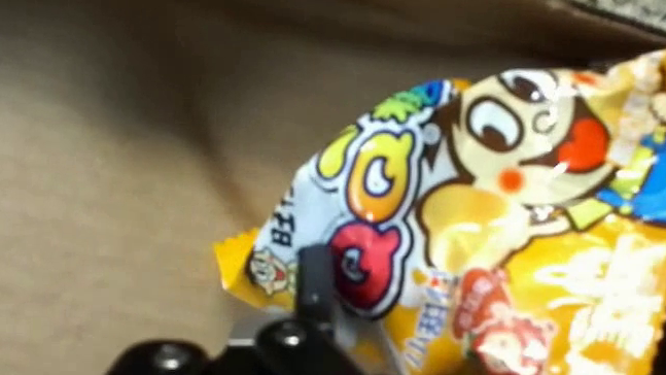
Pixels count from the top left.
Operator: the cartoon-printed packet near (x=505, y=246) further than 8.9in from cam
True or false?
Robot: False.
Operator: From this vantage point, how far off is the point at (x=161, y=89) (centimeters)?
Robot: The point at (x=161, y=89) sits about 18.7cm away.
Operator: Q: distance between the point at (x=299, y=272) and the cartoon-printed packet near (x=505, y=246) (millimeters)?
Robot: About 43mm, straight-line.
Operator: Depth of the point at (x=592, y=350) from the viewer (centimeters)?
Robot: Approximately 12.5cm.
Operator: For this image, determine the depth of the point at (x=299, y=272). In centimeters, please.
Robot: About 15.1cm from the camera.
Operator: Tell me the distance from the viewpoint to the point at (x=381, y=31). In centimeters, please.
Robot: Approximately 19.0cm.
